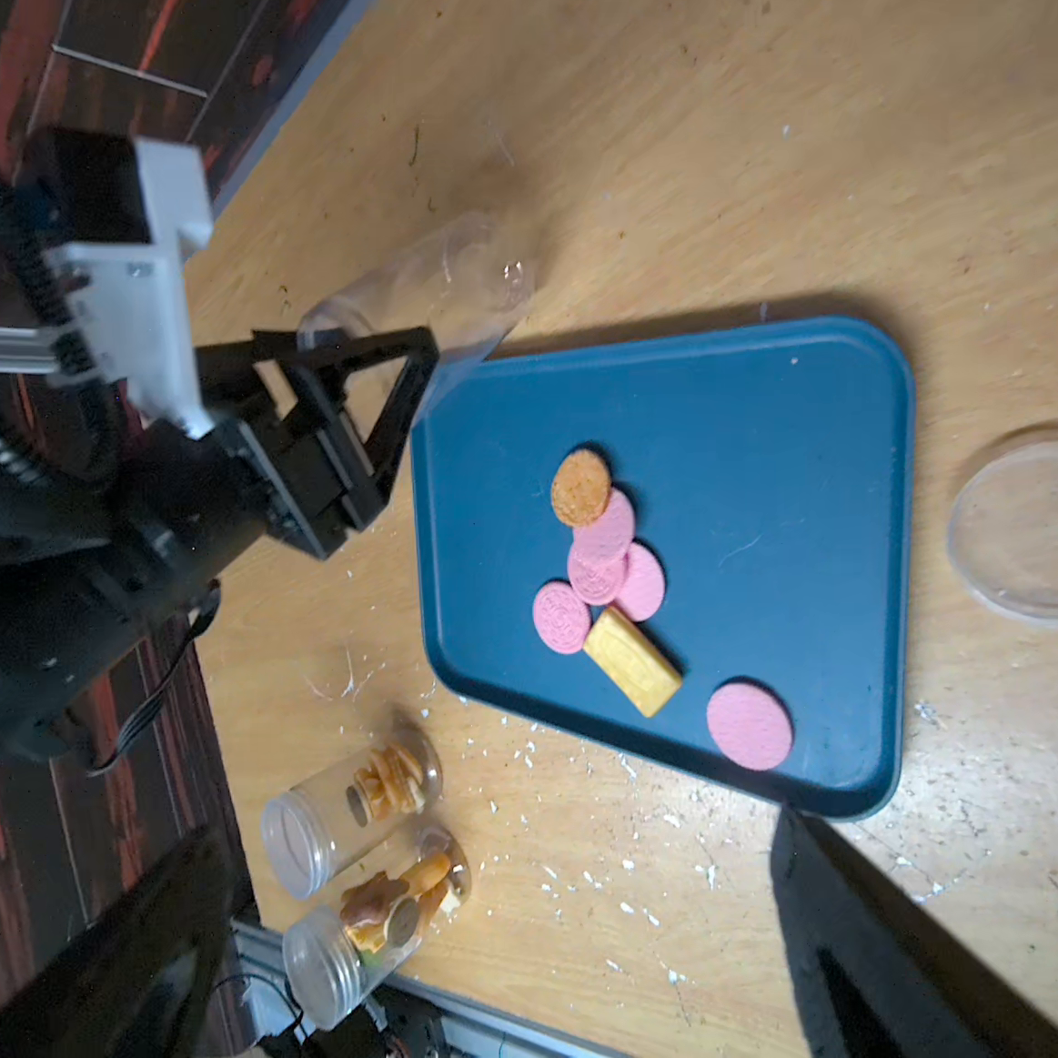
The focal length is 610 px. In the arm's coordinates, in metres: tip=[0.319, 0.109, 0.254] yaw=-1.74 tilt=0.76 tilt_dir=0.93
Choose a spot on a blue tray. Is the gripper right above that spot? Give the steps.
Blue tray: pixel (790, 418)
Going straight down, the gripper lands at: (844, 565)
Error right in the picture ≈ -0.027 m
Error up in the picture ≈ 0.061 m
Picture right, in the arm's axes = (cos(yaw), sin(yaw)) = (cos(-1.74), sin(-1.74)) = (-0.168, -0.986)
Picture up, in the arm's axes = (-sin(yaw), cos(yaw)) = (0.986, -0.168)
Move = error right * picture right + error up * picture up = -0.027 * (-0.168, -0.986) + 0.061 * (0.986, -0.168) = (0.065, 0.016) m
Goal = tip + move = (0.319, 0.109) + (0.065, 0.016) = (0.384, 0.125) m
Distance to move = sqrt(0.065^2 + 0.016^2) = 0.067 m
Lined up (within 0.02 m)? 0.067 >= 0.02, so no
